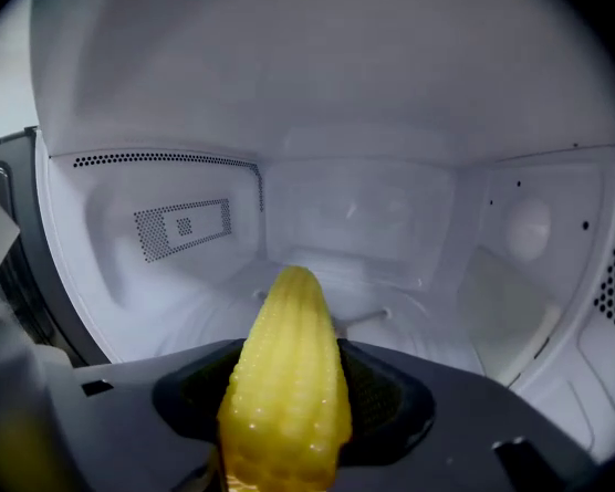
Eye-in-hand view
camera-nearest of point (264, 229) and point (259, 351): Point (259, 351)
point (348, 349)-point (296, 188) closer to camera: Point (348, 349)
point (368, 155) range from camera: 185 mm
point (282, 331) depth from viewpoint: 89 mm
